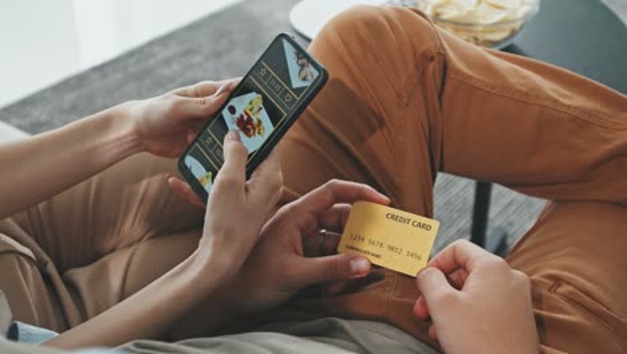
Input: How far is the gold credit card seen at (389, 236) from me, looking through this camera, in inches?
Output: Looks like 40.5 inches.
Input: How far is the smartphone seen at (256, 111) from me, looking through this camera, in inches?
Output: Looks like 41.5 inches.
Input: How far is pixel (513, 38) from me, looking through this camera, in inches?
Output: Looks like 53.3 inches.
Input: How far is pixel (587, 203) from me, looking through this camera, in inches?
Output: Looks like 43.4 inches.
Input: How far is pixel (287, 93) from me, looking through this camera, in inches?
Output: Looks like 40.9 inches.
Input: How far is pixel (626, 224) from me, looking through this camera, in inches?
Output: Looks like 42.5 inches.
